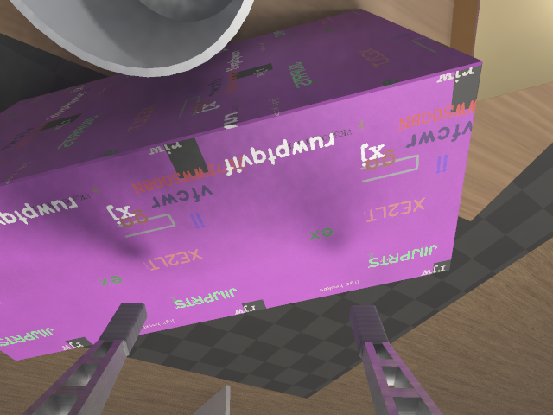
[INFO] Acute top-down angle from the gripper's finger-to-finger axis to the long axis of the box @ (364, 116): 13 deg
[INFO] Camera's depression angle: 52 deg
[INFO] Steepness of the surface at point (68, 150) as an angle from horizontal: 90 deg
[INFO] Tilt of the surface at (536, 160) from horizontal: 3 deg
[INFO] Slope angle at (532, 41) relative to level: 0 deg
